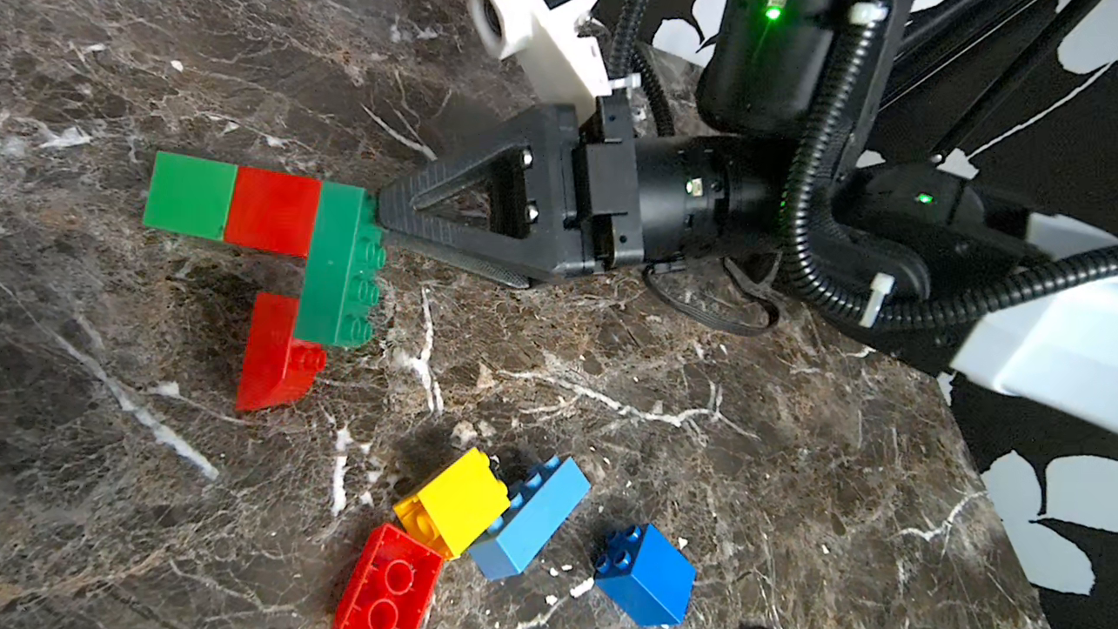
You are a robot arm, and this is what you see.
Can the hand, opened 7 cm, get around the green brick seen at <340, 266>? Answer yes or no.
Yes
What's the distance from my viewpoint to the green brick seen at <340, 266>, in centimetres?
23.4
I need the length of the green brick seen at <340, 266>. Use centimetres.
6.1
